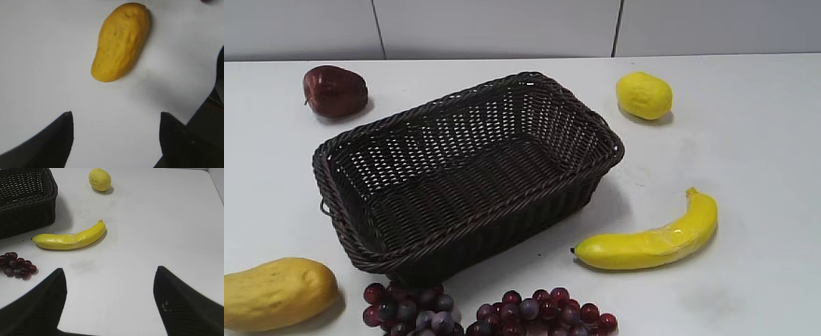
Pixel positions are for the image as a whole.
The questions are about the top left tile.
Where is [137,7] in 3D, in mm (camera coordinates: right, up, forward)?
(34, 94, 228)

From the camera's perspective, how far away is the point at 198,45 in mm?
252

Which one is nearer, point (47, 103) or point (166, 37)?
point (166, 37)

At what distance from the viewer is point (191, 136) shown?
3.39 inches

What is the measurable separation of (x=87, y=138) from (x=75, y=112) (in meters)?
0.052

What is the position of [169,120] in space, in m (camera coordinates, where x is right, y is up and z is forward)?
(0.034, -0.025, 0.103)

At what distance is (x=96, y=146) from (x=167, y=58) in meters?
0.197

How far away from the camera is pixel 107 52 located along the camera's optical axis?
239 millimetres

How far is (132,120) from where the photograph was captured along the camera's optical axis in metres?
0.291

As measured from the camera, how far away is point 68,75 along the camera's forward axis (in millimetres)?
313

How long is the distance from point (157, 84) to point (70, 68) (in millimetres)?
154

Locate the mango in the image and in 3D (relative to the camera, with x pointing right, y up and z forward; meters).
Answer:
(121, 41), at (0.013, 0.050, 0.233)

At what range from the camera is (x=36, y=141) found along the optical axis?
80 millimetres

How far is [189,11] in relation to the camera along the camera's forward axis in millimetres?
251

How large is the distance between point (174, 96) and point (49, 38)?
238 mm

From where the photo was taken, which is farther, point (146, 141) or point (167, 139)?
point (146, 141)

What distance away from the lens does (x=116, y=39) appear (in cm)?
23.3
